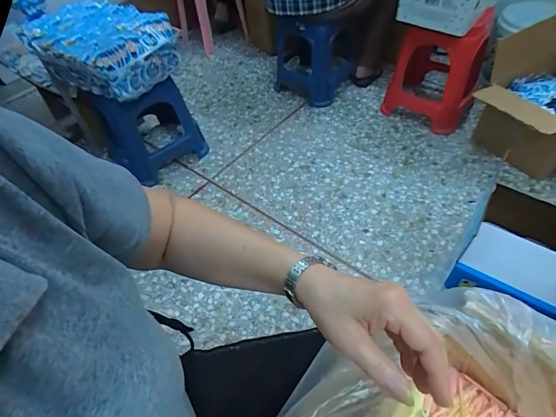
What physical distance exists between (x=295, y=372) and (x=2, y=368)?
0.405 metres

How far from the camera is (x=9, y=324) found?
16.8cm

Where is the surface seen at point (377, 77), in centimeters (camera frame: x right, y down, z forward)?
(60.4, -78.9, 208.0)

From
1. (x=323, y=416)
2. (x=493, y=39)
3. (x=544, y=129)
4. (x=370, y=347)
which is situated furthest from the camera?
(x=493, y=39)

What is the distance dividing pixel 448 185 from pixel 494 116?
1.005ft

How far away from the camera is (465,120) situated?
1.648 m

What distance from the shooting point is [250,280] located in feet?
1.180

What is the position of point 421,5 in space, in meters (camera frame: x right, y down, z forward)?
(0.552, -0.778, 1.311)

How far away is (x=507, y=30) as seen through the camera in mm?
1683

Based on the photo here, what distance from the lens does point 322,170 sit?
1546 millimetres

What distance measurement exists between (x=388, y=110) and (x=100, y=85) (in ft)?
4.230

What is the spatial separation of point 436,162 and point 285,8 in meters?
0.935

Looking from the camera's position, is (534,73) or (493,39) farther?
(493,39)

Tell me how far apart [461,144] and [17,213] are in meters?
1.696

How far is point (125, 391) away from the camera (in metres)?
0.216

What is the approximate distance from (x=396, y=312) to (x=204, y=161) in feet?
4.756

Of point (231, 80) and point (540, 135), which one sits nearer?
point (540, 135)

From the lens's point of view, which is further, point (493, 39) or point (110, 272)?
point (493, 39)

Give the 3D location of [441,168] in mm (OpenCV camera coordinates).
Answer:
(712, -172, 1490)

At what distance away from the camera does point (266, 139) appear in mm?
1736

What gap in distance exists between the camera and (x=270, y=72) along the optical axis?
2091mm

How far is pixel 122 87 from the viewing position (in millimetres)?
1181

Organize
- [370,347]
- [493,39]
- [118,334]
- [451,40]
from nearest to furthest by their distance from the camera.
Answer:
[118,334], [370,347], [451,40], [493,39]
